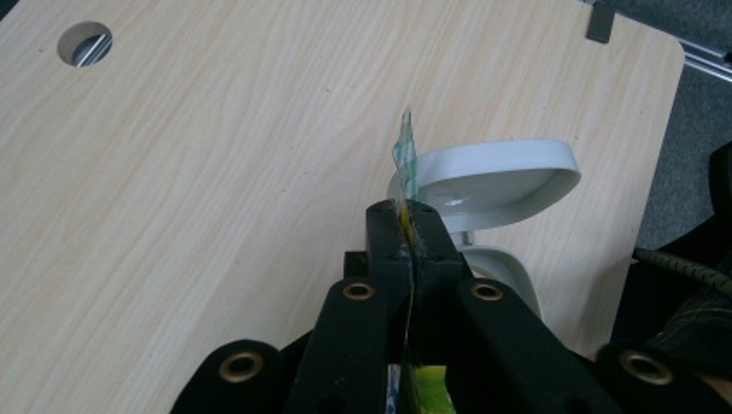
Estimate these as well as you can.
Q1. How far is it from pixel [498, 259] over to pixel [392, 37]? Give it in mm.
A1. around 246 millimetres

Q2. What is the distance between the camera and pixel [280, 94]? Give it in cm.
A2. around 33.4 centimetres

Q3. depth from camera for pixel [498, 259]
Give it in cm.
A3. around 20.1 centimetres

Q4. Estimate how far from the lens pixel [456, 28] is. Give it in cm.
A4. around 35.6 centimetres

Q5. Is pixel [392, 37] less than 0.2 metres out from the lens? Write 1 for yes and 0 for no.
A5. 0

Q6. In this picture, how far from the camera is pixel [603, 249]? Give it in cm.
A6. around 30.4 centimetres

